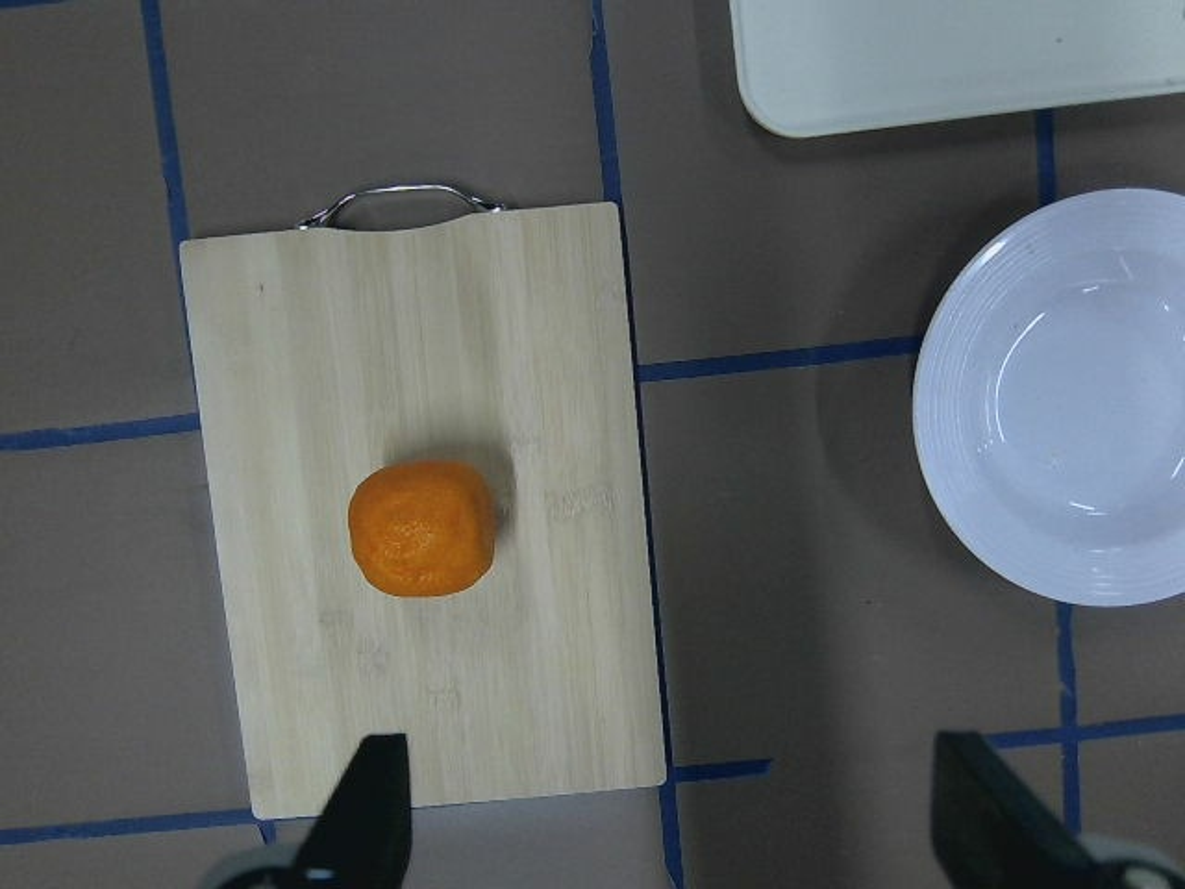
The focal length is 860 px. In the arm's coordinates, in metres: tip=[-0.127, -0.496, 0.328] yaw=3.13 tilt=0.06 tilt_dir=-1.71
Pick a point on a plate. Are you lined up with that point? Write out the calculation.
Plate: at (1050, 362)
Spot straight below the gripper: (620, 517)
Error right in the image ≈ 0.240 m
Error up in the image ≈ 0.083 m
Image right, in the arm's axes = (cos(yaw), sin(yaw)) = (cos(3.13), sin(3.13)) = (-1.000, 0.012)
Image up, in the arm's axes = (-sin(yaw), cos(yaw)) = (-0.012, -1.000)
Move = error right × image right + error up × image up = 0.240 × (-1.000, 0.012) + 0.083 × (-0.012, -1.000) = (-0.241, -0.080) m
Goal = tip + move = (-0.127, -0.496) + (-0.241, -0.080) = (-0.368, -0.576) m
Length of the move = √((-0.241)² + (-0.080)²) = 0.254 m
Lined up (within 0.02 m)? 0.254 ≥ 0.02, so no
